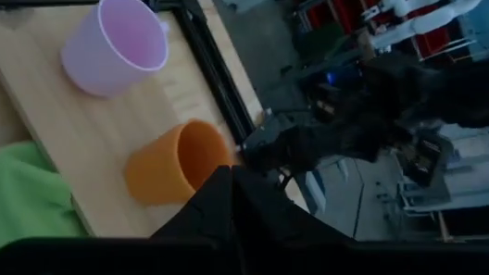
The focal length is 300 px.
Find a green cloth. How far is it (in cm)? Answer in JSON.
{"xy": [10, 206], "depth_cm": 25.7}
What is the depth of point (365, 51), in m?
1.853
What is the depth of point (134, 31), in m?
0.337
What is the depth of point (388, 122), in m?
0.342
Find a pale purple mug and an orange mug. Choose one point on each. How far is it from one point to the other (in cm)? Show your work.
Pale purple mug: pixel (101, 58), depth ≈ 28.7 cm
Orange mug: pixel (169, 168), depth ≈ 29.2 cm
Offset across the image ≈ 12.4 cm
Depth offset = 29.2 - 28.7 = 0.5 cm
Total distance = sqrt(offset across the image^2 + depth offset^2) = sqrt(12.4^2 + 0.5^2) = 12.4 cm
